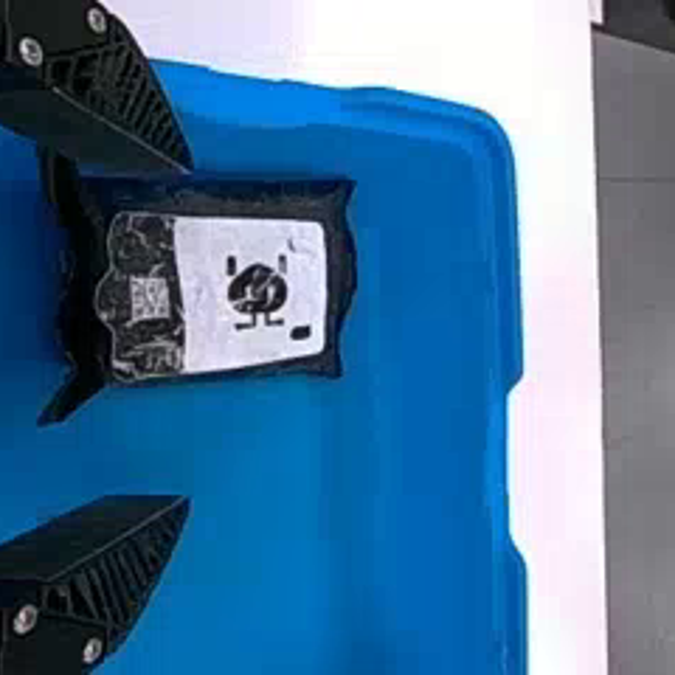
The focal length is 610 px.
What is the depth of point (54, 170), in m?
0.203
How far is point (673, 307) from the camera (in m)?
2.072
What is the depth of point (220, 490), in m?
0.268
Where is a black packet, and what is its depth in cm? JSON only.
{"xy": [212, 277], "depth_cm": 22.3}
